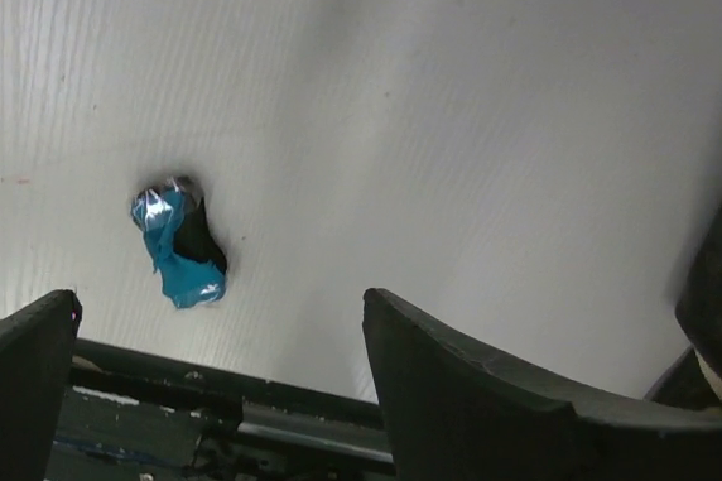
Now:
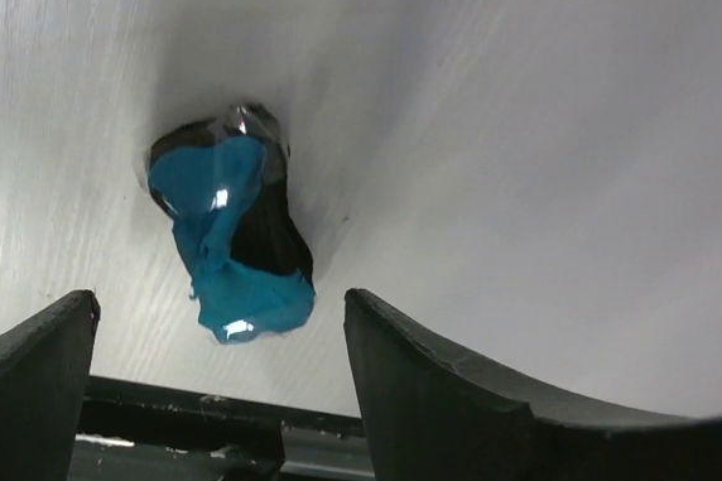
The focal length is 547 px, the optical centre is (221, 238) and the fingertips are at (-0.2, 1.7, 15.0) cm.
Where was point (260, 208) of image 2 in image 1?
[187, 226]
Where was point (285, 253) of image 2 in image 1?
[204, 250]
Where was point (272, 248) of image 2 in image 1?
[196, 247]
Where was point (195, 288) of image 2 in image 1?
[155, 269]
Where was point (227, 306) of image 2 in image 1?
[176, 282]
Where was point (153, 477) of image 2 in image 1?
[153, 434]
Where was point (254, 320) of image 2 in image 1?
[192, 292]
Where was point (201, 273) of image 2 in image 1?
[157, 260]
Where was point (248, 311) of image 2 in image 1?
[188, 286]
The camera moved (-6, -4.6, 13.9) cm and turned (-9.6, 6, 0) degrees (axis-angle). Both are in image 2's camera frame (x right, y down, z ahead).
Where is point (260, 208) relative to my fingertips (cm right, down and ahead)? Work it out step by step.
Match in image 1: (187, 226)
Lens distortion: small
Without the rotation = (187, 226) rotated by (9.6, -6, 0) degrees = (128, 132)
Shift in x = 128 - 260 = -132 px
Pixels from centre = 128 - 221 = -93 px
Depth = (focal length * move right - pixels from centre * move ahead) / shift = (547 * (-6) - (-93) * 13.9) / (-132) = (-3282 - (-1292.7)) / (-132) = -1989.3 / (-132) = 15.1 cm
Right of the camera = (x - centre x) * depth / focal length = (260 - 221) * 15.1 / 547 = 1.1 cm
Down from the camera = (y - centre y) * depth / focal length = (208 - 238) * 15.1 / 547 = -0.8 cm
From the fingertips = (right, down, depth) - fingertips = (1.1, -0.8, 15.1) - (-0.2, 1.7, 15.0) = (1.3, -2.5, 0.1) cm
If I closed now, would that point be between the fingertips? no
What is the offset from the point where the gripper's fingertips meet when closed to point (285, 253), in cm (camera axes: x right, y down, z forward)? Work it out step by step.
Match in image 1: (204, 250)
Lens distortion: small
Without the rotation = (204, 250) rotated by (9.6, -6, 0) degrees = (146, 157)
Shift in x = 146 - 285 = -139 px
Pixels from centre = 146 - 221 = -75 px
Depth = (focal length * move right - pixels from centre * move ahead) / shift = (547 * (-6) - (-75) * 13.9) / (-139) = (-3282 - (-1042.5)) / (-139) = -2239.5 / (-139) = 16.1 cm
Right of the camera = (x - centre x) * depth / focal length = (285 - 221) * 16.1 / 547 = 1.9 cm
Down from the camera = (y - centre y) * depth / focal length = (253 - 238) * 16.1 / 547 = 0.4 cm
From the fingertips = (right, down, depth) - fingertips = (1.9, 0.4, 16.1) - (-0.2, 1.7, 15.0) = (2.1, -1.3, 1.1) cm
If I closed now, would that point be between the fingertips? no
